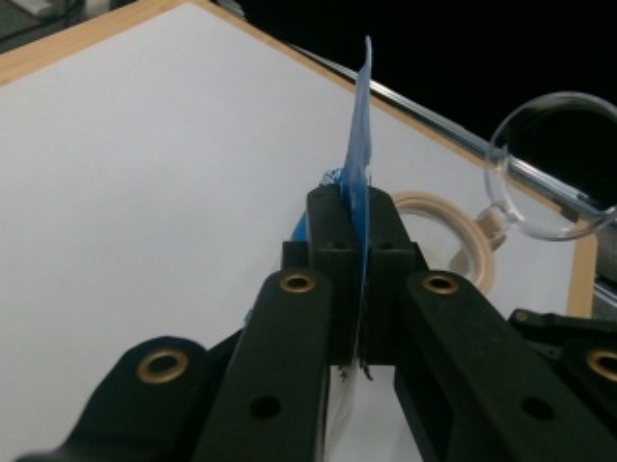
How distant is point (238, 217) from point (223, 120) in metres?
0.112

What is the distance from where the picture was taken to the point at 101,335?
258 millimetres

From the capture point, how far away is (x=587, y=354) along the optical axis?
61 millimetres

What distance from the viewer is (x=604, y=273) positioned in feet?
4.704

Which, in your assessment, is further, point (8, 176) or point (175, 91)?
point (175, 91)

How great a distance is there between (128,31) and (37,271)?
28.2cm

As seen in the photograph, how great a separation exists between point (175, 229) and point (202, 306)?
0.066m

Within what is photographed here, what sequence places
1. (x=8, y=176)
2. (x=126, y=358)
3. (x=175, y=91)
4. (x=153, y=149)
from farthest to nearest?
1. (x=175, y=91)
2. (x=153, y=149)
3. (x=8, y=176)
4. (x=126, y=358)

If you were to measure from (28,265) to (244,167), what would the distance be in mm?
175

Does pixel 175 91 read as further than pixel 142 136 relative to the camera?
Yes

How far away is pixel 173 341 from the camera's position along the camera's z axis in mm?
66

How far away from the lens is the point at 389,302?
0.284 ft

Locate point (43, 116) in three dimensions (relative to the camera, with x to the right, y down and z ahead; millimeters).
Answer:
(-214, -92, 341)

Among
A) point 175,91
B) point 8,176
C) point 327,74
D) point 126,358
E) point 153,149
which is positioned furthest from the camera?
point 327,74

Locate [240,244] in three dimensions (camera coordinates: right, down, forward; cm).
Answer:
(-5.1, 1.0, 32.0)

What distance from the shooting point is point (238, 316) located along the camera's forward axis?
287 millimetres

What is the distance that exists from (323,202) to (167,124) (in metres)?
0.300

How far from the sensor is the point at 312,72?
0.475 metres

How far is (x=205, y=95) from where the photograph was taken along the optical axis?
0.406 m

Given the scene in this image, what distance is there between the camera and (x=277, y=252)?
324 millimetres

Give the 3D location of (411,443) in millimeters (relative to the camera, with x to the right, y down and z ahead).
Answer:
(66, 136, 266)

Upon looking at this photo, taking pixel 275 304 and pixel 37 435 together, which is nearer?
pixel 275 304

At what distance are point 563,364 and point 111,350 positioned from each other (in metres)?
0.254
